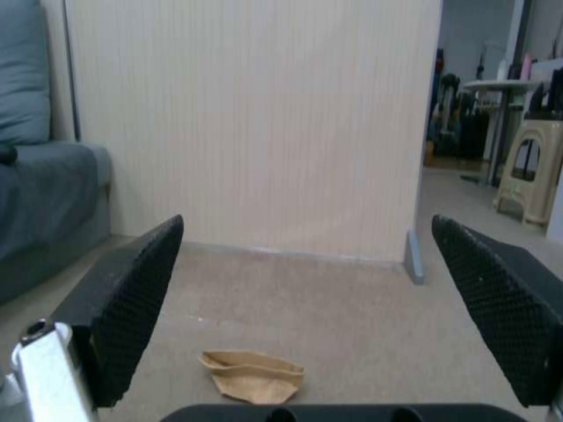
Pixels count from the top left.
Question: What's the z-distance of point (393,296) from the camera?
Answer: Approx. 35.5 inches.

Question: Is the separation between point (327,344) and the camera under 10 inches?
Answer: No.

Question: Tell me if point (331,225) is nearer to the camera than 31 inches.
Answer: No.

